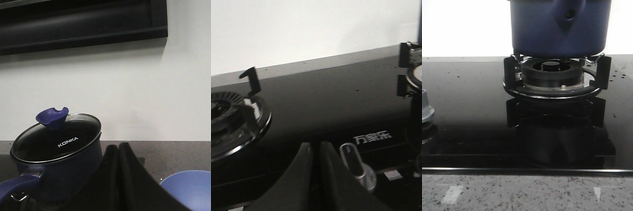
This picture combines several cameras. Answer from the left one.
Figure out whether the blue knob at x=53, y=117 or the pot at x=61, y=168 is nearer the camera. the pot
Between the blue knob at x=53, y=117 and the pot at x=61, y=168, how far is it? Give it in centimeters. Roughly 10 centimeters in a straight line.
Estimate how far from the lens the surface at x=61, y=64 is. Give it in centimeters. The surface at x=61, y=64 sits about 66 centimeters away.
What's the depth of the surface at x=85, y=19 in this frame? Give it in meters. 0.54 meters, roughly.
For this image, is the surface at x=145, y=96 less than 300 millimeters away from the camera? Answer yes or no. No
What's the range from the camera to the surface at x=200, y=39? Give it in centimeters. I'd estimate 53 centimeters.
